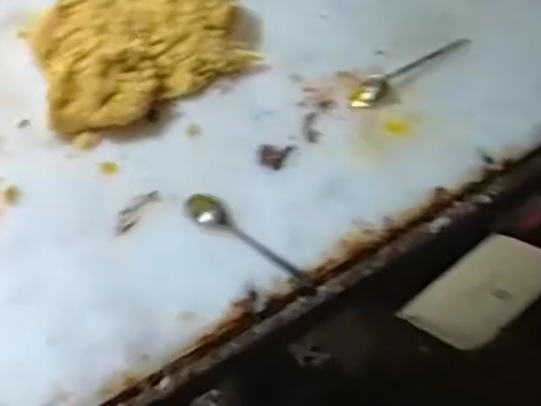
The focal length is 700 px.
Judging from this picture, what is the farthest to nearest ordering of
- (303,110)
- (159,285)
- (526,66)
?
(526,66), (303,110), (159,285)

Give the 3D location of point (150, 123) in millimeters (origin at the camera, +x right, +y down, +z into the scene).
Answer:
(-124, -81, 701)

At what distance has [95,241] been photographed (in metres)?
0.621

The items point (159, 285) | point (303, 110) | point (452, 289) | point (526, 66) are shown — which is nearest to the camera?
point (159, 285)

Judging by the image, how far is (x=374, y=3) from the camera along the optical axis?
2.876 feet

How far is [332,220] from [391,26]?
30.2 centimetres

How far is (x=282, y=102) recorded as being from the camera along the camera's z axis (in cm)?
74.9

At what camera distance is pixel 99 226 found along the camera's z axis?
627 millimetres

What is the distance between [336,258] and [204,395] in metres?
0.583

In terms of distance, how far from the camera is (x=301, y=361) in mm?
1251

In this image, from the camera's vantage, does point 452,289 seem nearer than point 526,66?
No

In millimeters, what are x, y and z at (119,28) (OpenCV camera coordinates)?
(-157, -181, 703)

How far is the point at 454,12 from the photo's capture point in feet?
2.831

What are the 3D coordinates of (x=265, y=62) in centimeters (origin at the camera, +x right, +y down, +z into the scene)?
(-0.8, -15.6, 77.3)

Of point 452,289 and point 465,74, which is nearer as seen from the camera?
point 465,74

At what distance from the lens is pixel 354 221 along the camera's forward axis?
667 millimetres

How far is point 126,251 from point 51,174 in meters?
0.108

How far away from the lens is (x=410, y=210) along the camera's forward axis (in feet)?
2.248

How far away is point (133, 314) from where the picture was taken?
23.41 inches

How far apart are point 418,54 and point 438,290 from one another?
1.318 feet

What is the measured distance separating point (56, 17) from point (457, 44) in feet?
1.492

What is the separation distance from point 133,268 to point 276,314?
13.2 centimetres
